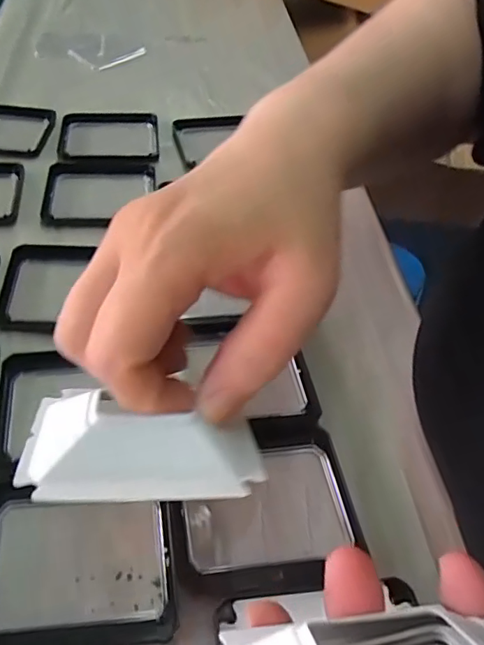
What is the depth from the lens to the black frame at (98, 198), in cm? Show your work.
Edge pixels: (46, 187), (154, 189)
True size across the view ≈ 8.0 cm
Apparent size = √((154 - 46)² + (189 - 187)²) = 108 px
Focal length ≈ 510 px
Distance = focal length · true size / apparent size = 510 · 8.0 / 108 = 37.8 cm
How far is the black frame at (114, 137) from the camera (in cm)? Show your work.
Edge pixels: (60, 136), (158, 138)
True size across the view ≈ 8.0 cm
Apparent size = √((158 - 60)² + (138 - 136)²) = 98 px
Distance = focal length · true size / apparent size = 510 · 8.0 / 98 = 41.6 cm
